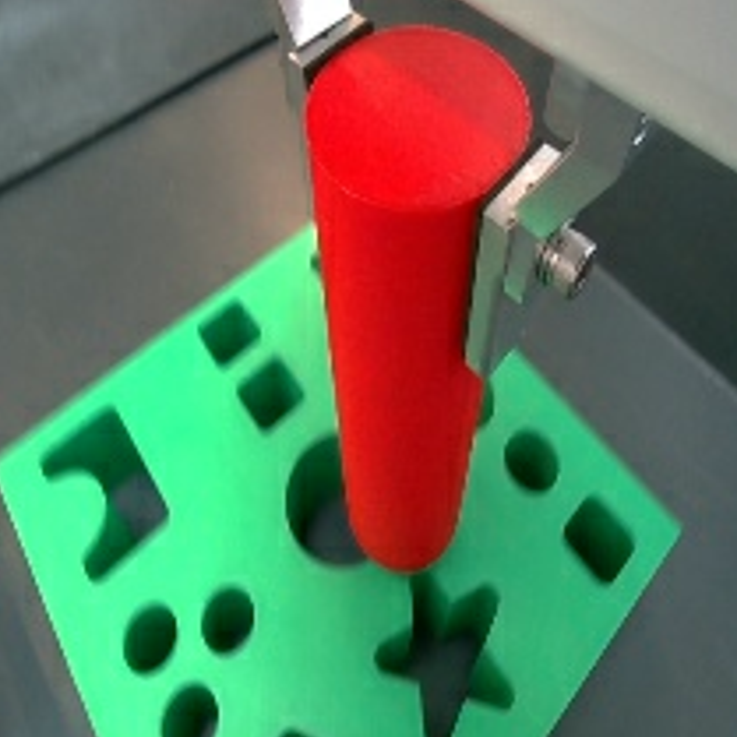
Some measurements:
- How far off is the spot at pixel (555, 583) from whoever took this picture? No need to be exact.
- About 24 cm.
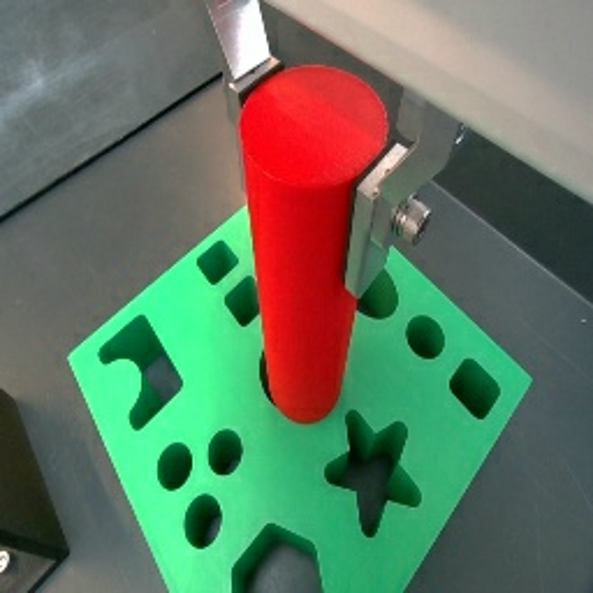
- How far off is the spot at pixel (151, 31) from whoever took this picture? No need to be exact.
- About 45 cm.
